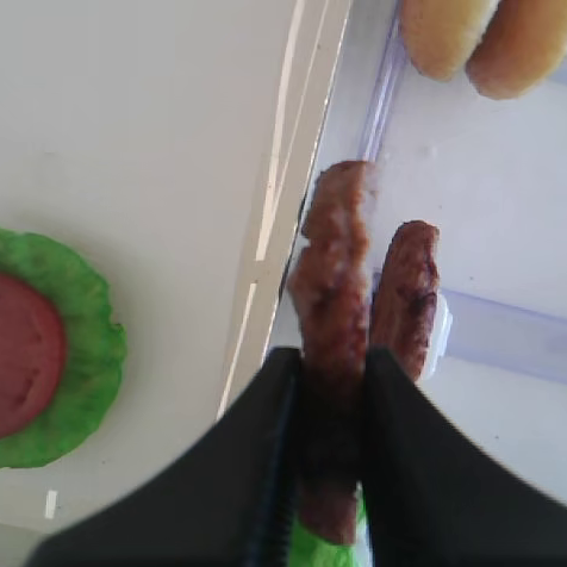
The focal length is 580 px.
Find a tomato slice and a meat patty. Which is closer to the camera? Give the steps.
Tomato slice: pixel (6, 332), depth: about 27.3 cm
Meat patty: pixel (329, 285), depth: about 10.6 cm
Comparison: 10.6 < 27.3
Closer to the camera: meat patty
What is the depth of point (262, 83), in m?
0.29
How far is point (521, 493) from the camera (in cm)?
6.8
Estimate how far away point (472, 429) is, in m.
0.31
